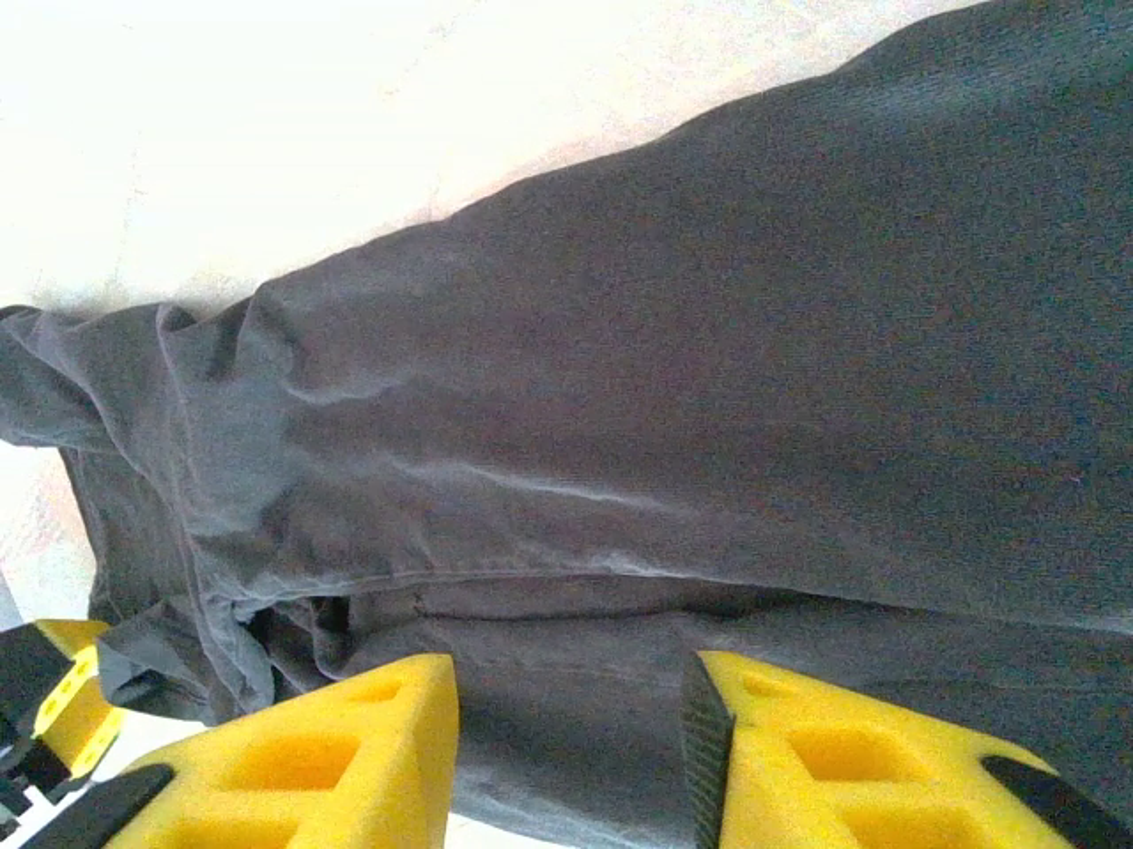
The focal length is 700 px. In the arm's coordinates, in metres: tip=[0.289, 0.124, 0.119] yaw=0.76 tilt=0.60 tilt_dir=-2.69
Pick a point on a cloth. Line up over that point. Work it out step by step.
Cloth: pixel (762, 381)
Spot straight below the gripper: (799, 459)
Offset right in the picture ≈ -0.010 m
Offset up in the picture ≈ 0.020 m
Picture right, in the arm's axes = (cos(yaw), sin(yaw)) = (cos(0.76), sin(0.76)) = (0.725, 0.689)
Picture up, in the arm's axes = (-sin(yaw), cos(yaw)) = (-0.689, 0.725)
Move = offset right * picture right + offset up * picture up = -0.010 * (0.725, 0.689) + 0.020 * (-0.689, 0.725) = (-0.021, 0.008) m
Goal = tip + move = (0.289, 0.124) + (-0.021, 0.008) = (0.268, 0.132) m
Length of the move = sqrt((-0.021)^2 + 0.008^2) = 0.022 m
Lined up already (within 0.02 m)? 0.022 >= 0.02, so no
